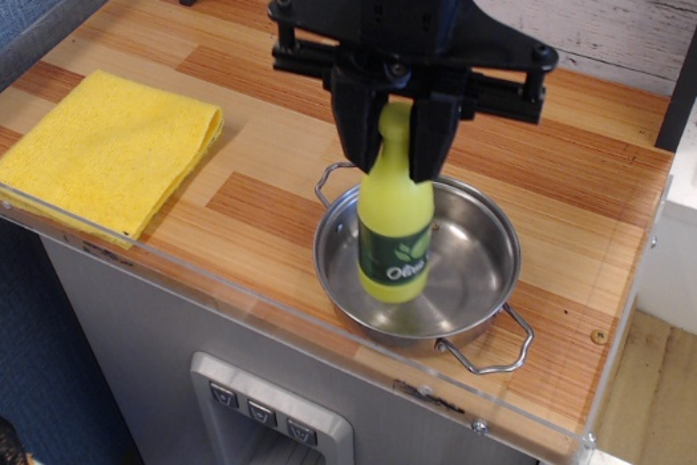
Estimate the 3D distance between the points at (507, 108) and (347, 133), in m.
0.06
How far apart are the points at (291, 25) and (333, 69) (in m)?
0.02
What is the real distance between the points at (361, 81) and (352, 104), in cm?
1.1
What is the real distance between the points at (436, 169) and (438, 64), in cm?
4.1
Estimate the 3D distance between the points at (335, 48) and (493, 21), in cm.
5.9
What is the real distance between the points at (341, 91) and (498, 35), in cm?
5.9
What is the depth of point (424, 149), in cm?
30.3
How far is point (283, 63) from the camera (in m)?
0.30
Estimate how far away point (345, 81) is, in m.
0.29
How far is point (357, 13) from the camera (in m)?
0.29
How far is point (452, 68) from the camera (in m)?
0.28
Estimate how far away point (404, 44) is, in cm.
27.2
